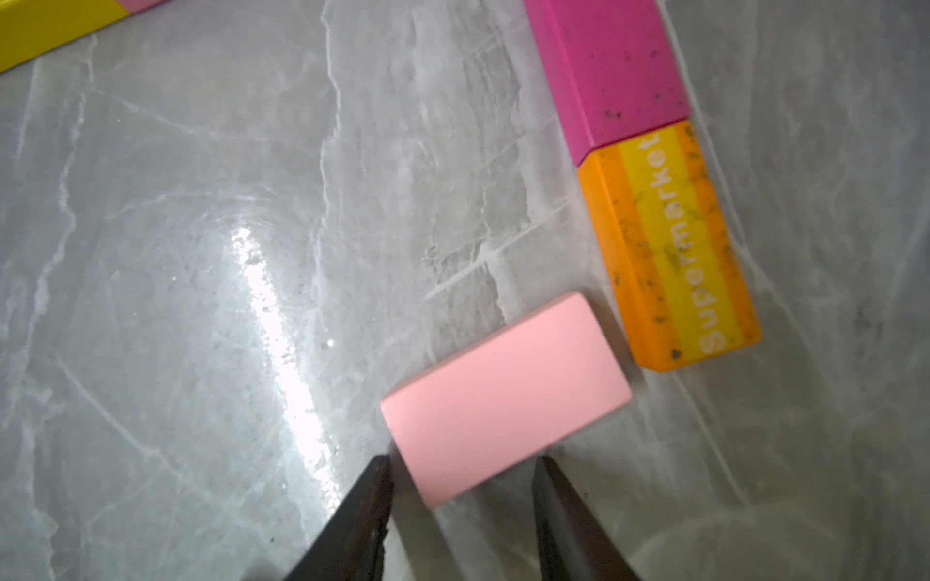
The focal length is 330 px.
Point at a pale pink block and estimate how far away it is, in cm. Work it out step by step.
Location: (534, 382)
Edge pixels: (402, 455), (607, 343)
Apparent size = √((607 - 402)² + (455 - 343)²) = 234 px
True size ≈ 5.9 cm
Depth = focal length × true size / apparent size = 330 × 5.9 / 234 = 8.3 cm
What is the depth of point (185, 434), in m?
0.100
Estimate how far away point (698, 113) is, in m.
0.101
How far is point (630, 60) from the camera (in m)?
0.086
